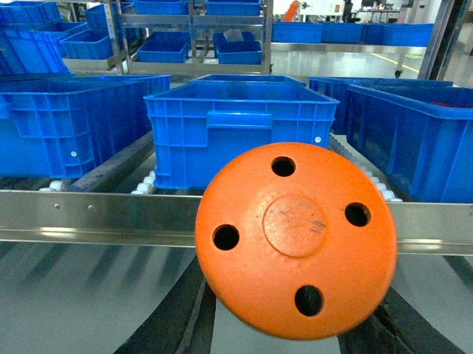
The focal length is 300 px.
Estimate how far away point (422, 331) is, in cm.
6.5
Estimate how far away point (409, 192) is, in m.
0.525
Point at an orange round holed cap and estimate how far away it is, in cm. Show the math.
Location: (296, 231)
Edges: (195, 241), (395, 241)
Apparent size = 395 - 195 = 200 px
Physical size ~ 4.6 cm
Distance = focal length * physical size / apparent size = 300 * 4.6 / 200 = 6.9 cm
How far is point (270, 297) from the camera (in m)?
0.065
